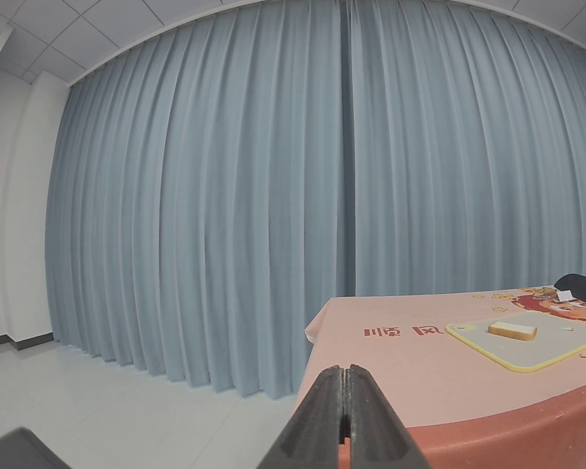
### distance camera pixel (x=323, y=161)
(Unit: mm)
1228 mm

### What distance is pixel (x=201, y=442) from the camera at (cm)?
85.5 cm

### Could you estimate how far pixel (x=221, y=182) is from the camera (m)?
1.412 m

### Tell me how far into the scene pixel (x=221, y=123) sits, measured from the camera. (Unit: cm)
142.9 cm

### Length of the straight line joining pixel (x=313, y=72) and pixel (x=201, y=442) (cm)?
212.5 cm

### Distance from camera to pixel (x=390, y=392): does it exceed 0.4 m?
no

